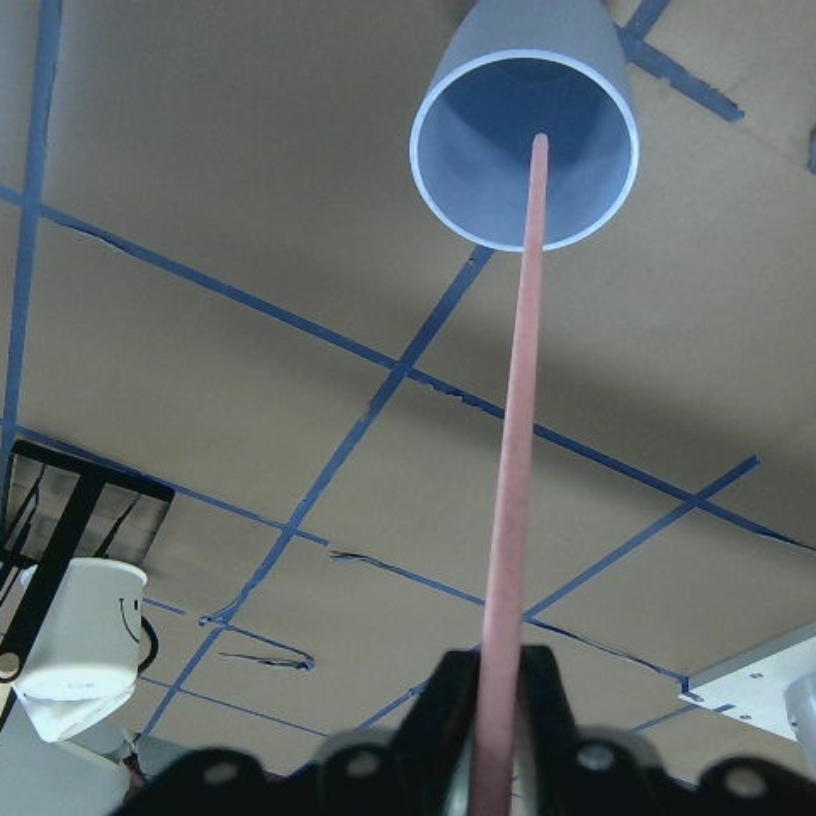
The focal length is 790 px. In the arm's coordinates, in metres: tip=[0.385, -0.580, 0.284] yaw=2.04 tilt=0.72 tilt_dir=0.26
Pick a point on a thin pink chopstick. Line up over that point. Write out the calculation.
Thin pink chopstick: pixel (514, 425)
Where the gripper would land: (553, 169)
Error right in the image ≈ -0.002 m
Error up in the image ≈ 0.021 m (measured in the arm's xy plane; from this camera angle, the point appears below the landing spot)
Image right, in the arm's axes = (cos(yaw), sin(yaw)) = (cos(2.04), sin(2.04)) = (-0.452, 0.892)
Image up, in the arm's axes = (-sin(yaw), cos(yaw)) = (-0.892, -0.452)
Move = error right * image right + error up * image up = -0.002 * (-0.452, 0.892) + 0.021 * (-0.892, -0.452) = (-0.018, -0.011) m
New position = tip + move = (0.385, -0.580) + (-0.018, -0.011) = (0.367, -0.591) m
Distance to move = sqrt((-0.018)^2 + (-0.011)^2) = 0.021 m
Lined up to begin with (within 0.02 m)? 0.021 >= 0.02, so no
